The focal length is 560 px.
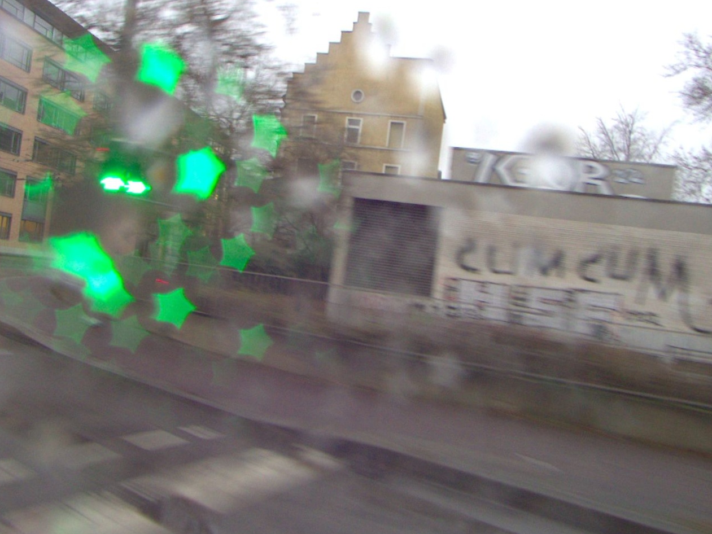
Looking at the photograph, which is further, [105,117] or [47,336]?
[105,117]

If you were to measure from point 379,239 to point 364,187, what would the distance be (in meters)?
4.86

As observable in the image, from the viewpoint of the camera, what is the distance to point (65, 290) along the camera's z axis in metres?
13.5

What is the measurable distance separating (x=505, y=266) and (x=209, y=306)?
1111cm

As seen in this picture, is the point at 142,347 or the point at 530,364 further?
the point at 142,347

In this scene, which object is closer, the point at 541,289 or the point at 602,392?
the point at 602,392

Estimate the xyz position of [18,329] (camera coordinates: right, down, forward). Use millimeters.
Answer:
(-5652, 1002, 8974)

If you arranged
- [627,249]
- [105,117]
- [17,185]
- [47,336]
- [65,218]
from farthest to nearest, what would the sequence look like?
[65,218], [17,185], [627,249], [105,117], [47,336]

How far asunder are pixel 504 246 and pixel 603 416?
11.6 metres

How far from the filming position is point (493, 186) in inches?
724

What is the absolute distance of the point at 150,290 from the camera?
35.6 ft

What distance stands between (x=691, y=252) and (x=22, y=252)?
50563 millimetres

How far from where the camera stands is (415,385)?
304 inches

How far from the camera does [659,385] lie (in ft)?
24.0

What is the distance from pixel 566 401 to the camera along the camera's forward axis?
23.4 ft

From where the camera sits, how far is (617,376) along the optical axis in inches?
281

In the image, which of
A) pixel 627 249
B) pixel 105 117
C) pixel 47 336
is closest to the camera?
pixel 47 336

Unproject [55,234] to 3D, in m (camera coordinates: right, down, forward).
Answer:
(-29.68, -3.11, 53.38)

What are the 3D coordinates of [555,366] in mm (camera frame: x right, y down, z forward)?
(2600, 1253, 7457)

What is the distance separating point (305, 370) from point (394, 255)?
50.0ft

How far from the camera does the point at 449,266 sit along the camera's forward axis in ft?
60.6

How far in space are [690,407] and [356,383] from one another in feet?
13.6

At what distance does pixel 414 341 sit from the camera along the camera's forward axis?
8337 mm
